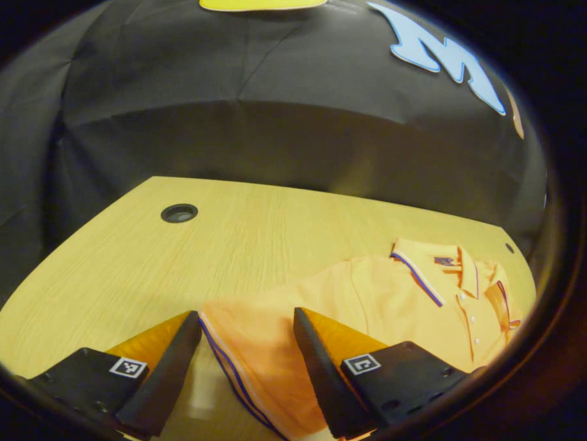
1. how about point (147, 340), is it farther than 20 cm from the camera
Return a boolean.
False
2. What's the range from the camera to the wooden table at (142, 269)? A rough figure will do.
15 cm.
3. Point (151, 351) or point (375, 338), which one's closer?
Point (151, 351).
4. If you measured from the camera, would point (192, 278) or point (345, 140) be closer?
Point (192, 278).
